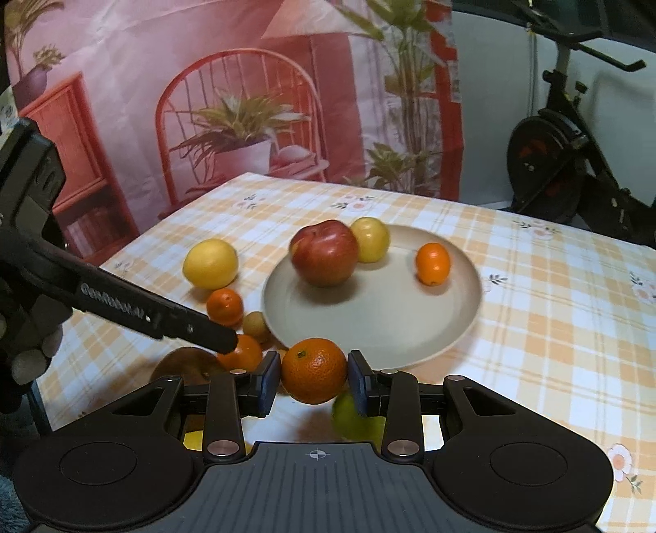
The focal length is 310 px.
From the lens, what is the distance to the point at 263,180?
0.62 meters

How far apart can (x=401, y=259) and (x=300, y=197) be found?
10.13 inches

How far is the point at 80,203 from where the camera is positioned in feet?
1.88

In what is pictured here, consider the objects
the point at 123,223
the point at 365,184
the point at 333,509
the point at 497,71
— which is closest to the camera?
the point at 333,509

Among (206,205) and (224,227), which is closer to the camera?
(224,227)

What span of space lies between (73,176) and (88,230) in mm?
149

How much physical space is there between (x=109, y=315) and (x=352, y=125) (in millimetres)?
795

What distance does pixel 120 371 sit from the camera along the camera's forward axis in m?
0.26

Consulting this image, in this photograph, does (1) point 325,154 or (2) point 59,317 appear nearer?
(2) point 59,317

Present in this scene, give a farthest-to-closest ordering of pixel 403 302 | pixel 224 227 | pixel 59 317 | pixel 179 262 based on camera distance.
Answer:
pixel 224 227 → pixel 179 262 → pixel 403 302 → pixel 59 317

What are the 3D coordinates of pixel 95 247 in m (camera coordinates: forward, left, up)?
(0.647, 0.571, 0.102)

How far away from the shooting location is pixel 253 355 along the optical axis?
0.22 meters

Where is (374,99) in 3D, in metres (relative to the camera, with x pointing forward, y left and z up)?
(0.716, -0.166, 0.513)

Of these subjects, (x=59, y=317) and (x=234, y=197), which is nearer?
(x=59, y=317)

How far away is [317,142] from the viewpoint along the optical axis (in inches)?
29.19

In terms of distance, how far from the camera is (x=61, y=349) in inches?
11.65

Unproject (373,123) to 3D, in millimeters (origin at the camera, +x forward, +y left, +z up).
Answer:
(759, -167, 455)

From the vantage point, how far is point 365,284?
0.965 ft

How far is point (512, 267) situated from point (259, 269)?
289 millimetres

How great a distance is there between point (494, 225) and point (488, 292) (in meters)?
0.14

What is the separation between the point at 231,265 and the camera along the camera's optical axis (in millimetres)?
316

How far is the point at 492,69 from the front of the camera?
37.80 inches

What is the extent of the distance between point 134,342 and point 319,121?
2.223 ft
